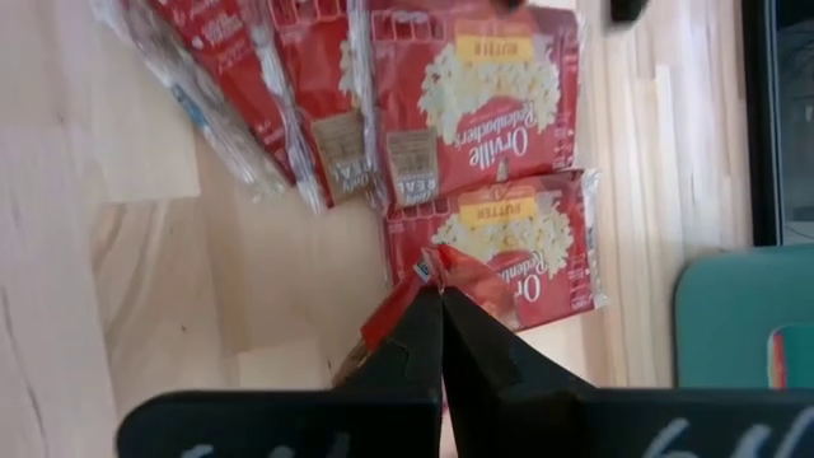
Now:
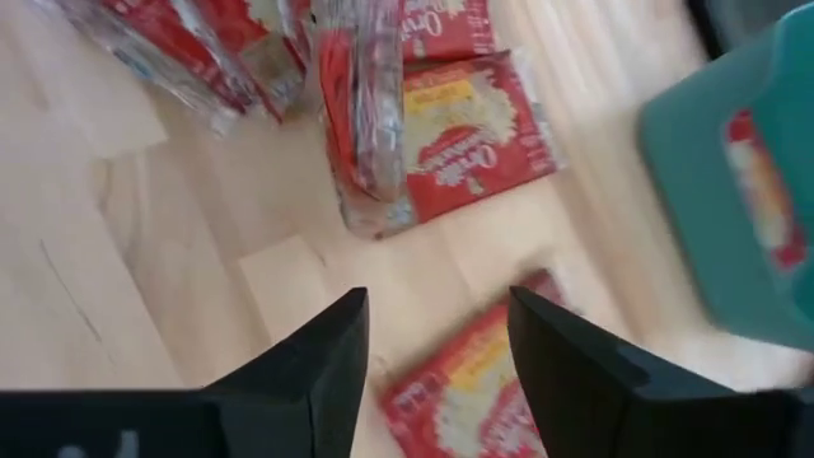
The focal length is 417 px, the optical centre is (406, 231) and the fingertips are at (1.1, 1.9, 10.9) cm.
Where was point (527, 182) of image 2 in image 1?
[560, 319]
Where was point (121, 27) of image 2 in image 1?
[189, 62]
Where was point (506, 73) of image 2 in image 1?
[573, 196]
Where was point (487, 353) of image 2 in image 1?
out of view
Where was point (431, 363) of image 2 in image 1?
out of view
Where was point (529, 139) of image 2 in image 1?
[576, 272]
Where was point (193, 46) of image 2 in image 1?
[265, 102]
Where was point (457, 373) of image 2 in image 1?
out of view
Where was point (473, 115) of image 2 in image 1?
[530, 239]
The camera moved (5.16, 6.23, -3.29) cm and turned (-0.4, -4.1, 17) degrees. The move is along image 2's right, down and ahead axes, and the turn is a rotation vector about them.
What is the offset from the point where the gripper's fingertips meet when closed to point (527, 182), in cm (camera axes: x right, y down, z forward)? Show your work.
In image 1: (560, 319)
Lens distortion: small
Corrected for the turn = (560, 319) rotated by (0.4, 4.1, -17) degrees = (614, 264)
Disparity in x = 614 − 527 = 87 px
Pixels from centre = 614 − 406 = 208 px
Depth = (focal length × move right − pixels from centre × move ahead) / disparity = (417 × 5.16 − 208 × (-3.29)) / 87 = (2151.72 − (-684.32)) / 87 = 2836.04 / 87 = 32.6 cm
Right of the camera = (x − centre x) × depth / focal length = (527 − 406) × 32.6 / 417 = 9.5 cm
Down from the camera = (y − centre y) × depth / focal length = (182 − 231) × 32.6 / 417 = -3.8 cm
From the fingertips = (right, down, depth) − fingertips = (9.5, -3.8, 32.6) − (1.1, 1.9, 10.9) = (8.4, -5.7, 21.7) cm
Between the fingers? no
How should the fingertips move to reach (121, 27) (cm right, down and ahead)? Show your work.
In image 1: (189, 62)
Lens distortion: small
Corrected for the turn = (189, 62) rotated by (0.4, 4.1, -17) degrees = (186, 129)
Disparity in y = 129 − 27 = 102 px
Pixels from centre = 129 − 231 = -102 px
Depth = (focal length × move down − pixels from centre × move ahead) / disparity = (417 × 6.23 − (-102) × (-3.29)) / 102 = (2597.91 − 335.58) / 102 = 2262.33 / 102 = 22.2 cm
Right of the camera ≈ -15.4 cm
Down from the camera ≈ -11.0 cm
From the fingertips = (right, down, depth) − fingertips = (-15.4, -11.0, 22.2) − (1.1, 1.9, 10.9) = (-16.5, -12.9, 11.3) cm
Between the fingers? no
